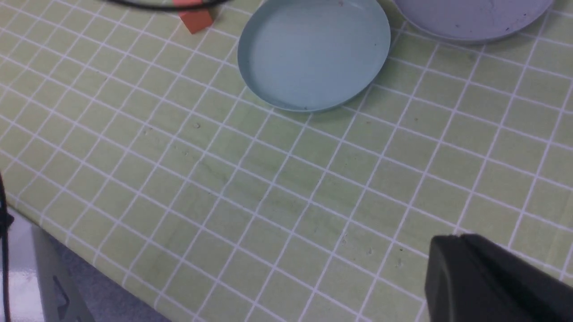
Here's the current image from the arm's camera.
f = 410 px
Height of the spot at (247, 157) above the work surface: 0.0 centimeters.
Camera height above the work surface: 41.4 centimeters.
